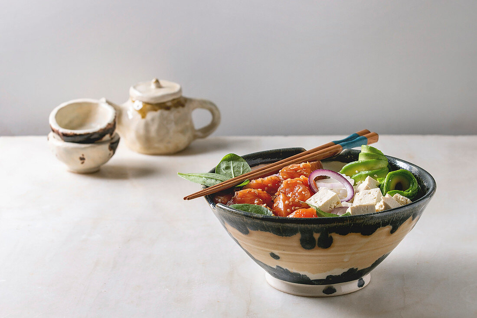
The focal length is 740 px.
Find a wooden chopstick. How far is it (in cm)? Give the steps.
Pixel: (294, 159)
Edges: (184, 198), (377, 133)
Apparent span = sqrt((377 - 184)**2 + (198 - 133)**2) = 204 px
Physical span ~ 19.8 cm
Depth = focal length * physical span / apparent span = 740 * 19.8 / 204 = 71.8 cm
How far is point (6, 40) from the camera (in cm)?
125.6
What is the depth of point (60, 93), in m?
1.278
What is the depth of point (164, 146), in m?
1.082
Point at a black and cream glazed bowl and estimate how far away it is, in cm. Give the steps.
Pixel: (322, 237)
Edges: (240, 245), (415, 222)
Apparent span = sqrt((415 - 240)**2 + (245 - 222)**2) = 177 px
Physical span ~ 14.6 cm
Depth = focal length * physical span / apparent span = 740 * 14.6 / 177 = 61.0 cm
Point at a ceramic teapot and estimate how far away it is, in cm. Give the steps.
Pixel: (161, 118)
Edges: (117, 117), (219, 119)
Apparent span = sqrt((219 - 117)**2 + (119 - 117)**2) = 102 px
Physical span ~ 14.8 cm
Depth = focal length * physical span / apparent span = 740 * 14.8 / 102 = 107.4 cm
